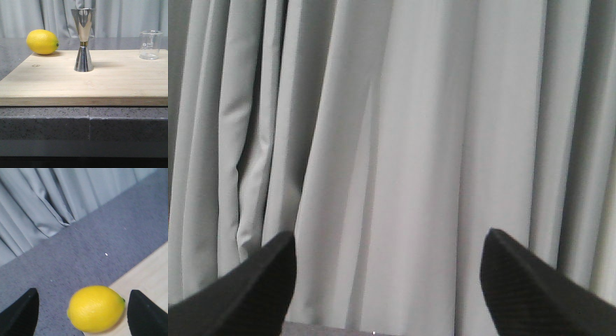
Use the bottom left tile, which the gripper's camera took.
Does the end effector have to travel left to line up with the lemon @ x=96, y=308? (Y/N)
N
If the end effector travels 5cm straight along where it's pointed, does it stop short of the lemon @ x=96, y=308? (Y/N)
Y
